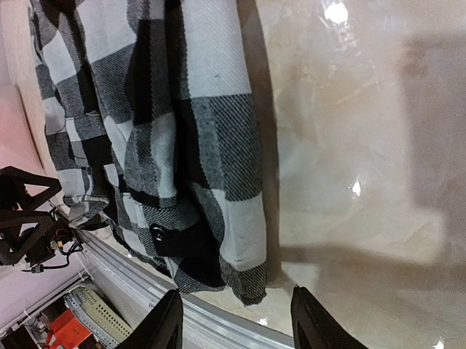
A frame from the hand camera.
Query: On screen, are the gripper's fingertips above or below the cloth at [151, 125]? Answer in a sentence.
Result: The gripper's fingertips appear below the cloth at [151, 125] in the picture.
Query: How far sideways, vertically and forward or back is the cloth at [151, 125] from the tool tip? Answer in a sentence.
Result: The hand-frame displacement from the fingertips to the cloth at [151, 125] is 1.3 in left, 2.6 in up and 1.2 in forward.
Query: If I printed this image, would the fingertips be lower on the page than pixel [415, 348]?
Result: No.
